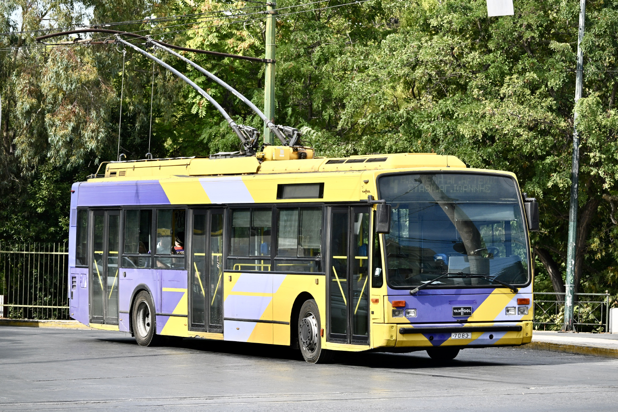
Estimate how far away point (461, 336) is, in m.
33.133
